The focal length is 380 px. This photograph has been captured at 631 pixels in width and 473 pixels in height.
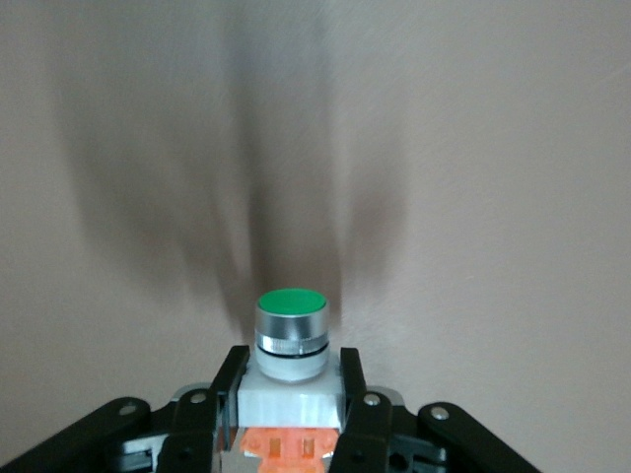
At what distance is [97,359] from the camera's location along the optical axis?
181mm

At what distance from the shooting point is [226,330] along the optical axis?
18.0cm

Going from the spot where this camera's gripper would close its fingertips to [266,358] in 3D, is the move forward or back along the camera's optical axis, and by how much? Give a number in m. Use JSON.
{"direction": "back", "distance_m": 0.031}

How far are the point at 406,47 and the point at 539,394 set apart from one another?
0.18m

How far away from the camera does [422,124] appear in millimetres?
159

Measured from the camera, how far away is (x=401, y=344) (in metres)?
0.19

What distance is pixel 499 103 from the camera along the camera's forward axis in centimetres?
15.8

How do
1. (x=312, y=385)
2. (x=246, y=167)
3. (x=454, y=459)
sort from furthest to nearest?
(x=246, y=167) → (x=312, y=385) → (x=454, y=459)

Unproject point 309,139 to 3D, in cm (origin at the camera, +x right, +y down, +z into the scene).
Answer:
(-0.4, -4.2, 15.9)

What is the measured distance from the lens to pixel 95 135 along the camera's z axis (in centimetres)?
15.5

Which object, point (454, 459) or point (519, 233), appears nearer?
point (454, 459)

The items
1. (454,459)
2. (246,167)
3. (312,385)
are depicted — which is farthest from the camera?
(246,167)

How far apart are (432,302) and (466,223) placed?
0.04m

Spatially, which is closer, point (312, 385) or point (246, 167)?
point (312, 385)

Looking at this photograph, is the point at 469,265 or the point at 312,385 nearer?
the point at 312,385

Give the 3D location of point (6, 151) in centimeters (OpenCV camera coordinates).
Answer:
(-12.7, -3.7, 15.5)

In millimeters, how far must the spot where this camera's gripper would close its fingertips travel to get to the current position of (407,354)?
60

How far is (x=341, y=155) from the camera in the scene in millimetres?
161

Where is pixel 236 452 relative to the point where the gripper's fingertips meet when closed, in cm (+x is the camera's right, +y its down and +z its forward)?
(-3.3, 5.0, 3.6)

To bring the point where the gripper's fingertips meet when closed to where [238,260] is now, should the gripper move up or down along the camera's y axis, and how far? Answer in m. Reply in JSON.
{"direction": "up", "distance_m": 0.053}

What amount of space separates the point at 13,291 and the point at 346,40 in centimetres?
18.1

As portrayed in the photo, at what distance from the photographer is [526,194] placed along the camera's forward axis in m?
0.17

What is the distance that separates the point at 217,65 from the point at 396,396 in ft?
0.50

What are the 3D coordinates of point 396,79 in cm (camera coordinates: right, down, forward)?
(3.2, -6.5, 15.4)

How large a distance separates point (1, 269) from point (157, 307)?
0.226 feet

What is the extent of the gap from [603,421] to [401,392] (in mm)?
114

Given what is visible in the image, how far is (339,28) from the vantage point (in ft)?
0.49
